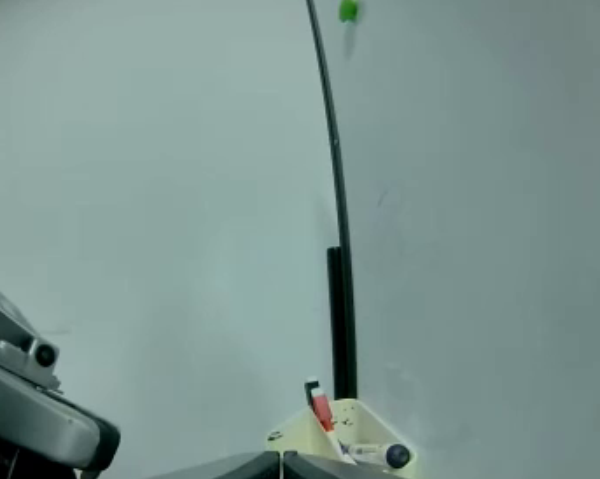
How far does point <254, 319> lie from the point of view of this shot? 64.9 cm.
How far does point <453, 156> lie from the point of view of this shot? 13.5 cm.
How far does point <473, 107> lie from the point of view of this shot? 12.0 cm.
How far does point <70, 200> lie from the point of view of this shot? 59.7 cm.
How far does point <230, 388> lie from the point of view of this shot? 58.8 cm.
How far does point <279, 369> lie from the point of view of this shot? 63.3 cm.
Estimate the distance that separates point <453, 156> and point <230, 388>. 67.5 cm.
